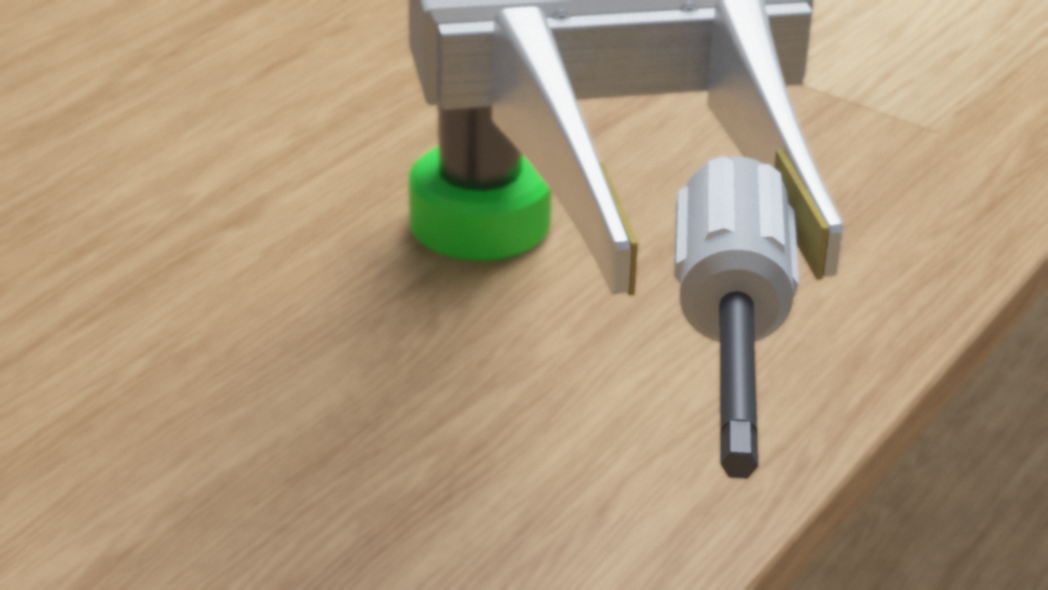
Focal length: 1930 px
Prompt: Which object lies further away from the lens, point x=807, y=17 or the screwdriver at pixel x=736, y=283?
[A] point x=807, y=17
[B] the screwdriver at pixel x=736, y=283
Response: A

Prompt: Say which is nearer to the lens: point x=589, y=266 or point x=407, y=87.
[A] point x=589, y=266
[B] point x=407, y=87
Response: A

Prompt: need distance point x=575, y=48 to point x=589, y=266
[A] 50 cm
[B] 24 cm
[C] 218 cm
[D] 104 cm
Response: A

Prompt: Please tell me the depth of point x=501, y=231 as seen from the camera.
[A] 98 cm
[B] 187 cm
Response: A

Prompt: Point x=858, y=527 is how far from the camera?
[A] 215 cm
[B] 119 cm
[C] 389 cm
Response: A

Prompt: What's the distance from my viewpoint to point x=421, y=179?
[A] 48 cm
[B] 100 cm
Response: B

Prompt: What is the true 3D distance from point x=421, y=179 to the screwdriver at pixel x=736, y=283?
[A] 120 cm
[B] 60 cm
[C] 239 cm
[D] 475 cm
Response: B

Prompt: Estimate depth: point x=575, y=48.
[A] 119 cm
[B] 77 cm
[C] 184 cm
[D] 50 cm
Response: D

